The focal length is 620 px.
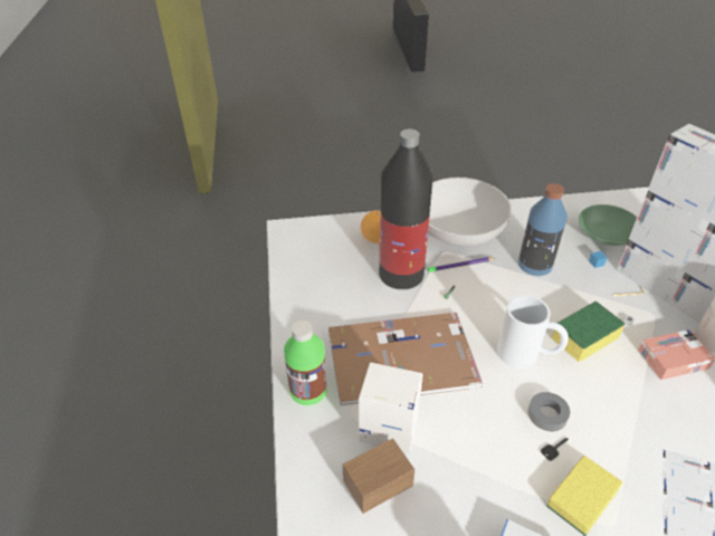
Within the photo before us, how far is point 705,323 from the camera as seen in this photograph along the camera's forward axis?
1.037 metres

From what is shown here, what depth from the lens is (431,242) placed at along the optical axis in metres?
1.272

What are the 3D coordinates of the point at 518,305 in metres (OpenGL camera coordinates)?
(0.264, -0.061, -1.025)

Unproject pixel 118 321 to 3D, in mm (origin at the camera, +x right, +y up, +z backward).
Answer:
(-816, -181, -2090)

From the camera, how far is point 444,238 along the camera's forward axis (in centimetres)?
121.1

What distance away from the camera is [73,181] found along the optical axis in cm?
268.6

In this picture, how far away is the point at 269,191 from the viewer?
2.619m

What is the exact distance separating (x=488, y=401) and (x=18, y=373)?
159.6 centimetres

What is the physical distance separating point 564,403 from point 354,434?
32.8 cm

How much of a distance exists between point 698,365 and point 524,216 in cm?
45.6

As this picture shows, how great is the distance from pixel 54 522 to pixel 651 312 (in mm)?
1510

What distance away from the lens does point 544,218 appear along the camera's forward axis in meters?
1.113

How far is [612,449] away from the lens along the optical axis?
0.932m

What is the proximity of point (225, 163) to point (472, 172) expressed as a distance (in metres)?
1.098

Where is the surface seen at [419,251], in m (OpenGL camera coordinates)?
(0.112, 0.029, -1.120)

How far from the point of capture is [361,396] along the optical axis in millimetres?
862

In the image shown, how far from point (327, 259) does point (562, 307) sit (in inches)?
17.77

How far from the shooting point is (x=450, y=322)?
110.1 centimetres
